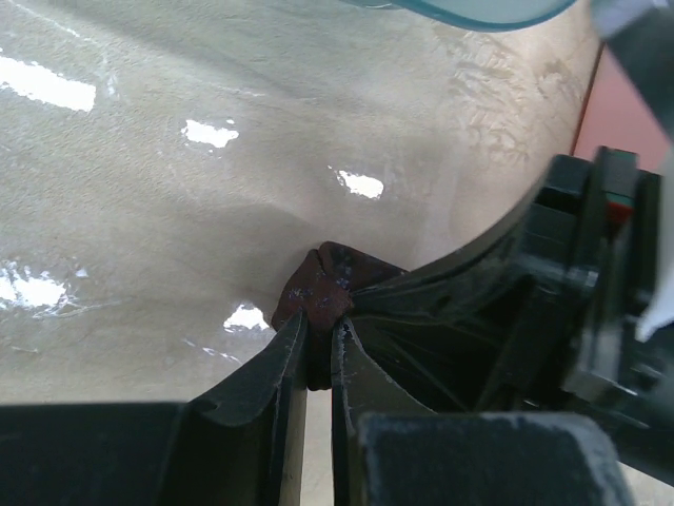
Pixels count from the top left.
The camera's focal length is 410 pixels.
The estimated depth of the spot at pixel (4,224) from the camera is 13.9 centimeters.
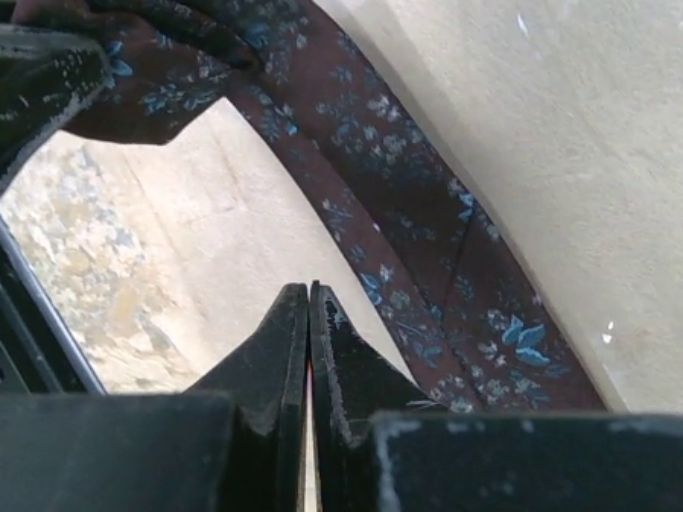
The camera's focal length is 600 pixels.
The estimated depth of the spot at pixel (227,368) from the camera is 9.1 centimeters.
